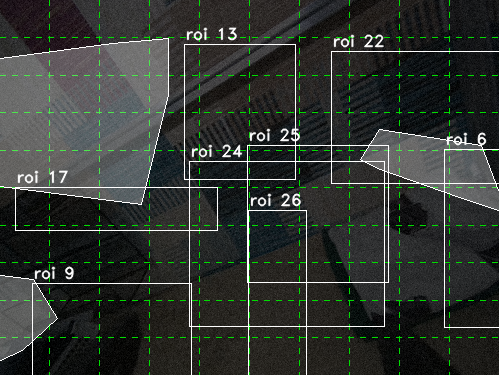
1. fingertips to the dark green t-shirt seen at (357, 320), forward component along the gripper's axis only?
Ignoring sideways offset, the dark green t-shirt seen at (357, 320) is ahead of the fingertips along the approach axis by 16.2 centimetres.
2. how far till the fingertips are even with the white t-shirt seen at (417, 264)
For the fingertips to be even with the white t-shirt seen at (417, 264), the arm must advance 19.0 centimetres.
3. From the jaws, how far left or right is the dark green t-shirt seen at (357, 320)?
The left-right offset of the dark green t-shirt seen at (357, 320) with respect to the end effector is 13.6 centimetres right.
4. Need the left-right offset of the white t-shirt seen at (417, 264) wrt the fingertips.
The side-to-side move that centers the gripper on the white t-shirt seen at (417, 264) is 21.5 centimetres right.
